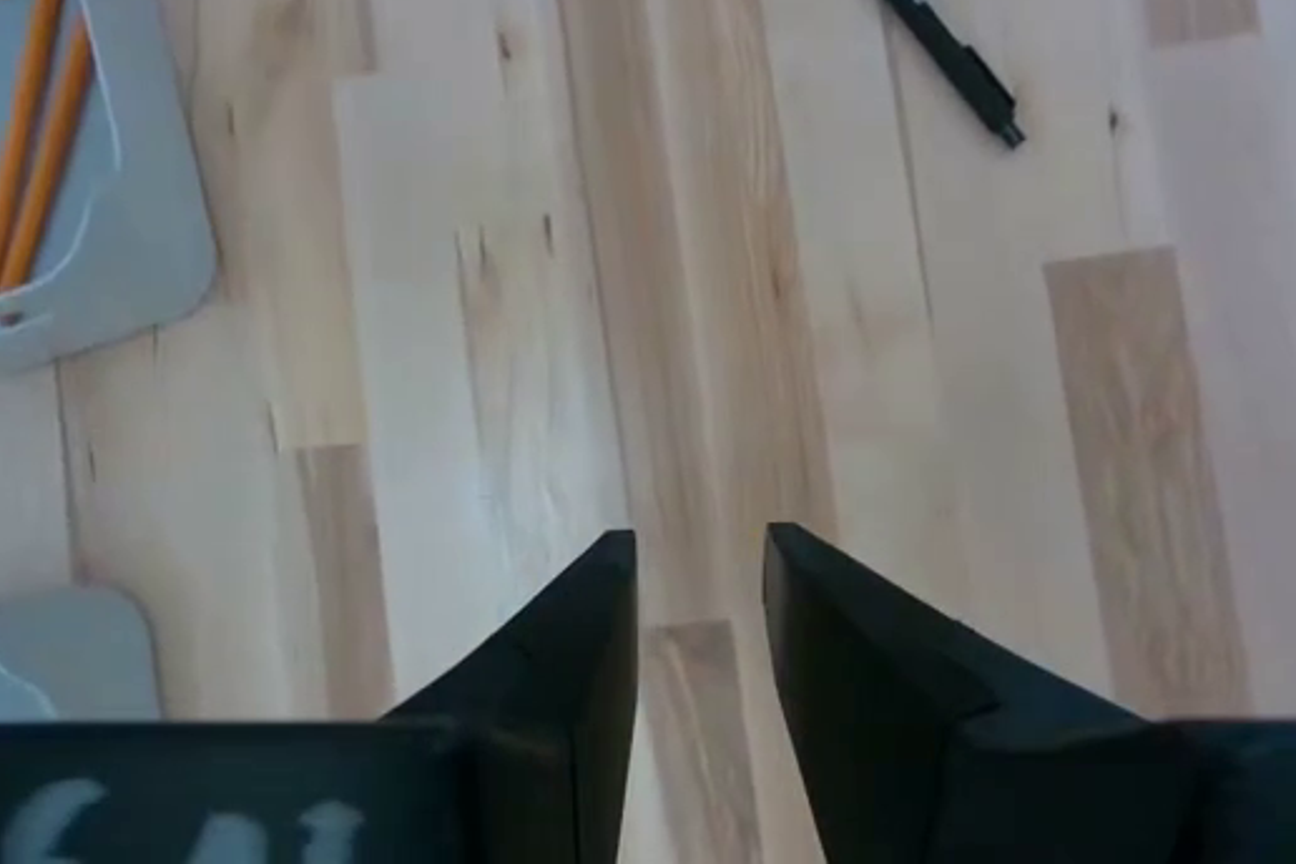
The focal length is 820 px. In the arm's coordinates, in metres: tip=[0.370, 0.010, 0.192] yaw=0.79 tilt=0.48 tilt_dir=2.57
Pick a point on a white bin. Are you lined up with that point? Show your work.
White bin: pixel (124, 270)
Where the gripper would land: (709, 537)
Offset right in the picture ≈ -0.200 m
Offset up in the picture ≈ 0.094 m
Picture right, in the arm's axes = (cos(yaw), sin(yaw)) = (cos(0.79), sin(0.79)) = (0.704, 0.710)
Picture up, in the arm's axes = (-sin(yaw), cos(yaw)) = (-0.710, 0.704)
Move = offset right × picture right + offset up × picture up = -0.200 × (0.704, 0.710) + 0.094 × (-0.710, 0.704) = (-0.208, -0.076) m
Target = tip + move = (0.370, 0.010) + (-0.208, -0.076) = (0.162, -0.066) m
Length of the move = √((-0.208)² + (-0.076)²) = 0.221 m
Lined up (within 0.02 m)? 0.221 ≥ 0.02, so no
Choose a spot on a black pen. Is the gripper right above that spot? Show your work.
Black pen: pixel (960, 64)
Where the gripper would land: (709, 537)
Offset right in the picture ≈ 0.096 m
Offset up in the picture ≈ 0.174 m
Picture right, in the arm's axes = (cos(yaw), sin(yaw)) = (cos(0.79), sin(0.79)) = (0.704, 0.710)
Picture up, in the arm's axes = (-sin(yaw), cos(yaw)) = (-0.710, 0.704)
Move = offset right × picture right + offset up × picture up = 0.096 × (0.704, 0.710) + 0.174 × (-0.710, 0.704) = (-0.056, 0.191) m
Target = tip + move = (0.370, 0.010) + (-0.056, 0.191) = (0.314, 0.201) m
Length of the move = √((-0.056)² + 0.191²) = 0.199 m
Lined up (within 0.02 m)? 0.199 ≥ 0.02, so no
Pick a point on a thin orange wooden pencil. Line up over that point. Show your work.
Thin orange wooden pencil: pixel (36, 23)
Where the gripper would land: (709, 537)
Offset right in the picture ≈ -0.271 m
Offset up in the picture ≈ 0.211 m
Picture right, in the arm's axes = (cos(yaw), sin(yaw)) = (cos(0.79), sin(0.79)) = (0.704, 0.710)
Picture up, in the arm's axes = (-sin(yaw), cos(yaw)) = (-0.710, 0.704)
Move = offset right × picture right + offset up × picture up = -0.271 × (0.704, 0.710) + 0.211 × (-0.710, 0.704) = (-0.341, -0.044) m
Target = tip + move = (0.370, 0.010) + (-0.341, -0.044) = (0.029, -0.034) m
Length of the move = √((-0.341)² + (-0.044)²) = 0.344 m
Lined up to begin with (within 0.02 m)? 0.344 ≥ 0.02, so no
